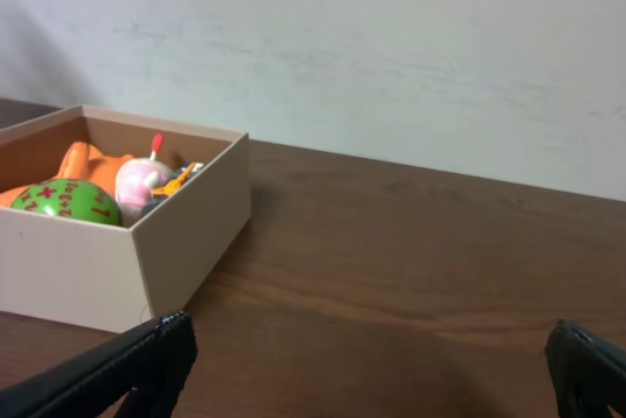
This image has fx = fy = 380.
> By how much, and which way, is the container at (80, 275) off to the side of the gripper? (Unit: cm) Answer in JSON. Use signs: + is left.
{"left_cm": 19.7}
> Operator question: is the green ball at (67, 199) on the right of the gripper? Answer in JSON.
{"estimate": false}
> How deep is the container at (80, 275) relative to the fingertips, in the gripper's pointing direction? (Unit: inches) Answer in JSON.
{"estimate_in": 5.5}
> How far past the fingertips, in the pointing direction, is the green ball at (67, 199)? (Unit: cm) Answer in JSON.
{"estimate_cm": 17.0}
